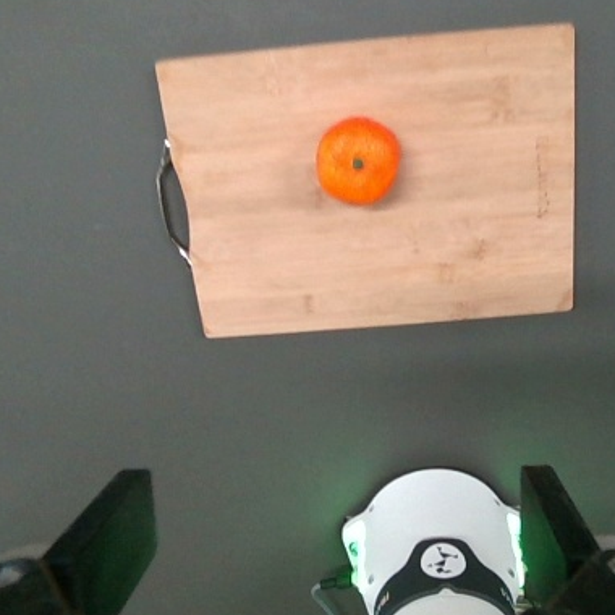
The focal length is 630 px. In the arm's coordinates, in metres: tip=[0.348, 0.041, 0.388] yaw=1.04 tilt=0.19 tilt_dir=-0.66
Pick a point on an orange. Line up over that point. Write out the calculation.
Orange: pixel (358, 154)
Going straight down, the gripper lands at: (377, 218)
Error right in the picture ≈ -0.012 m
Error up in the picture ≈ 0.059 m
Picture right, in the arm's axes = (cos(yaw), sin(yaw)) = (cos(1.04), sin(1.04)) = (0.506, 0.862)
Picture up, in the arm's axes = (-sin(yaw), cos(yaw)) = (-0.862, 0.506)
Move = error right × picture right + error up × picture up = -0.012 × (0.506, 0.862) + 0.059 × (-0.862, 0.506) = (-0.057, 0.020) m
Target = tip + move = (0.348, 0.041) + (-0.057, 0.020) = (0.291, 0.061) m
Length of the move = √((-0.057)² + 0.020²) = 0.060 m
Lined up already (within 0.02 m)? 0.060 ≥ 0.02, so no
